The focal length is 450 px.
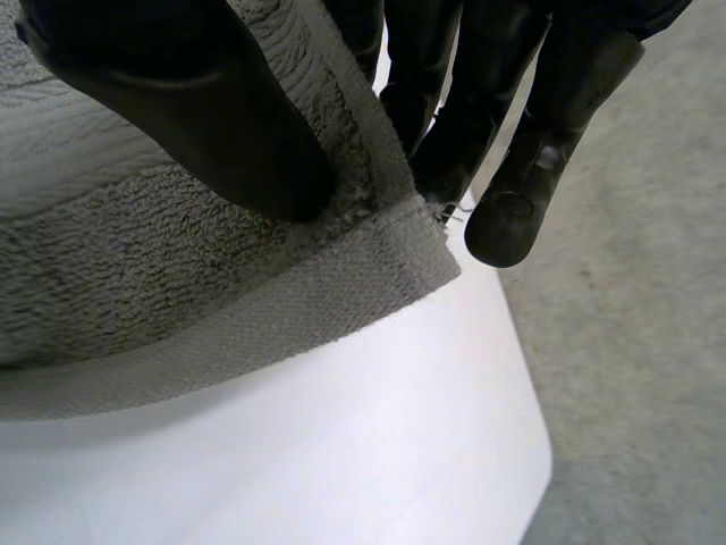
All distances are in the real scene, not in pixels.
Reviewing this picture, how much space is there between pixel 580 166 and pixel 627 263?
13.1 cm

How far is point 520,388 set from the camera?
1.891 ft

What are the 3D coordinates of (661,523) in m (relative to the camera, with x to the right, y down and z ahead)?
(0.373, 0.314, 0.545)

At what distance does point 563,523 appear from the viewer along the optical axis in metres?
0.62

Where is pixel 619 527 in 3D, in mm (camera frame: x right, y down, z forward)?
(339, 336, 575)

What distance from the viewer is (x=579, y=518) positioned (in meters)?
0.60

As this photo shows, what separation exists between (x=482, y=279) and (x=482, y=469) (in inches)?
9.00

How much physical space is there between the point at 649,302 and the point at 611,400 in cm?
13.4

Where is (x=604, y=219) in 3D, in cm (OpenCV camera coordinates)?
(29.7, -6.0, 53.9)

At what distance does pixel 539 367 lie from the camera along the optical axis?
60.9 cm

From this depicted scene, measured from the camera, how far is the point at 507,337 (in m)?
0.59

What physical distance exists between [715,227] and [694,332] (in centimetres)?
11.8

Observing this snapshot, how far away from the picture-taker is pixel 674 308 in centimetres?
50.9

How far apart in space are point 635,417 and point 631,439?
1.24 inches

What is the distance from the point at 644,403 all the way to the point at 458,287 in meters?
0.27

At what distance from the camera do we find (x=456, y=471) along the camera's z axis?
1.434 ft

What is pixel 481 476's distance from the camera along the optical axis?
467 mm

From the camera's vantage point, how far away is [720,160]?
46.5 centimetres
